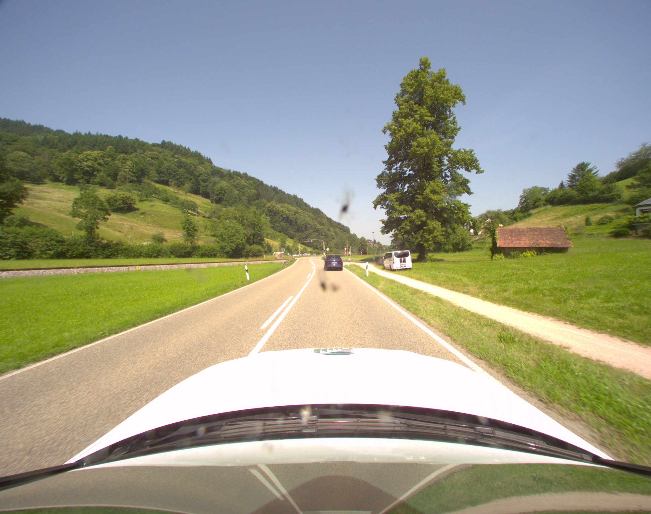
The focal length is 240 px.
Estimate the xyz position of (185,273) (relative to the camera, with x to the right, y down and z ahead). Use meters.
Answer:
(-15.13, 1.86, 25.54)

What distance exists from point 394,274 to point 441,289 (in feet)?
25.7

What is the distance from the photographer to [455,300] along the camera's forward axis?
8471 millimetres

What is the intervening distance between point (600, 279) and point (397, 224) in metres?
26.9

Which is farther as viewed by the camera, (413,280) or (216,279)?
(216,279)

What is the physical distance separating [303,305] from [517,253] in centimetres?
2852

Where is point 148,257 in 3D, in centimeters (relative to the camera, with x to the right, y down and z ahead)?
(-4524, 43, 6060)

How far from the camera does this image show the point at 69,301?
432 inches

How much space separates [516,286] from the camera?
32.3ft

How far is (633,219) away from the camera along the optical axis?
49.3 m

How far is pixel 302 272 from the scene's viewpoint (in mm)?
22782

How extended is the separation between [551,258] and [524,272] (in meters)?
10.2

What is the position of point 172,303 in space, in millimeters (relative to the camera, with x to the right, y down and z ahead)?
(-5932, 1795, 9163)

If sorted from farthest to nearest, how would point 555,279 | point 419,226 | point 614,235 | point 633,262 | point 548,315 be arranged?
point 614,235, point 419,226, point 633,262, point 555,279, point 548,315

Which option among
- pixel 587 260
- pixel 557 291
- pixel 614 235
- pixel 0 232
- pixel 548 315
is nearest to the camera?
pixel 548 315

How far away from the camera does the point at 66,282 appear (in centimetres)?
1718

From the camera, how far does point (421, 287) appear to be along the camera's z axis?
39.2 ft

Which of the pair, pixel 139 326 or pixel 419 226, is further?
pixel 419 226

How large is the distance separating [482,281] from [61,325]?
15.4 meters

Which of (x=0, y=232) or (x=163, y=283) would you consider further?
(x=0, y=232)

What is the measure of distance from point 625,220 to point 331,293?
73.7 metres

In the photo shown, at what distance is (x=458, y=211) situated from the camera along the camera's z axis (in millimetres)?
32663

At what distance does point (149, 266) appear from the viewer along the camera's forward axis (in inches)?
1301
